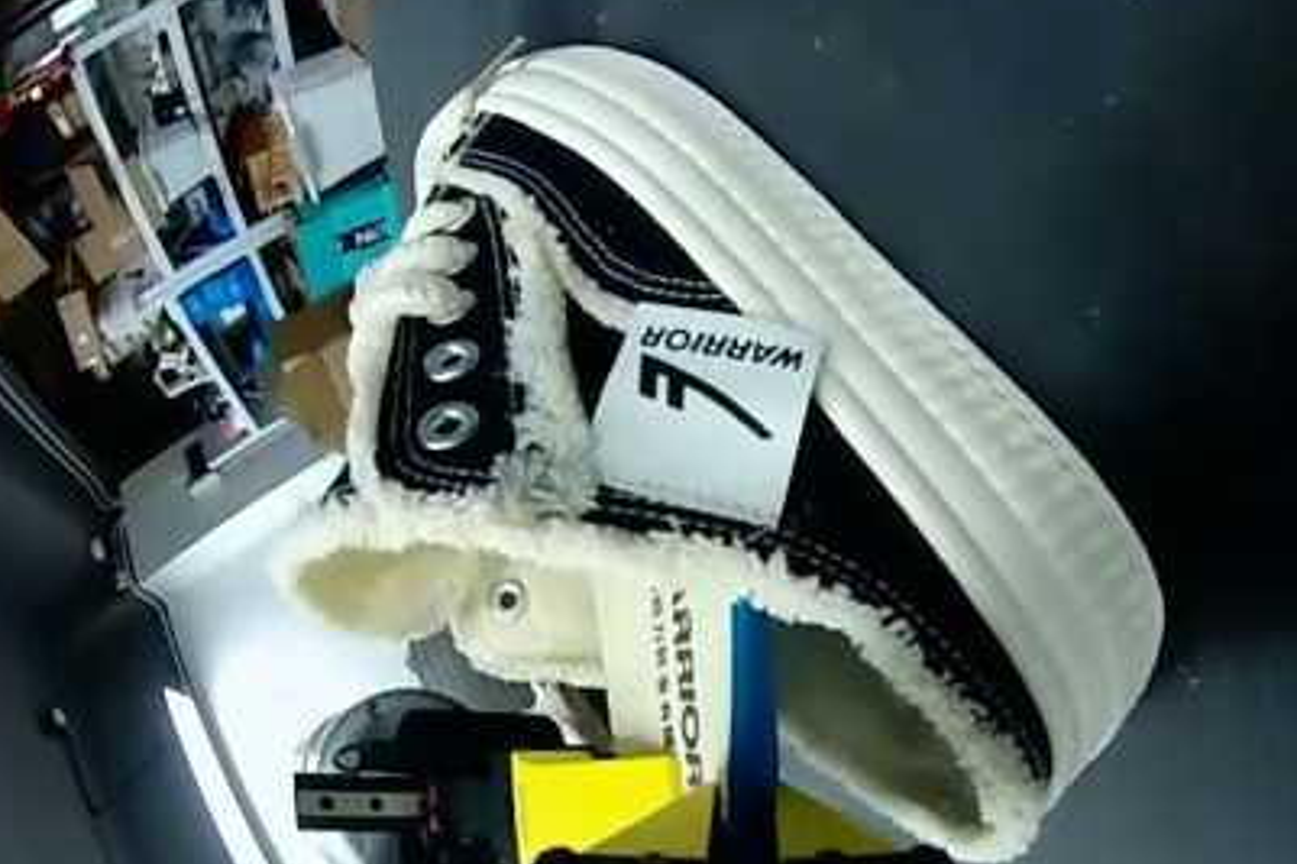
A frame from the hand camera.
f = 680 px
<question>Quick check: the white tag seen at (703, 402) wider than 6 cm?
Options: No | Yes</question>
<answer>No</answer>
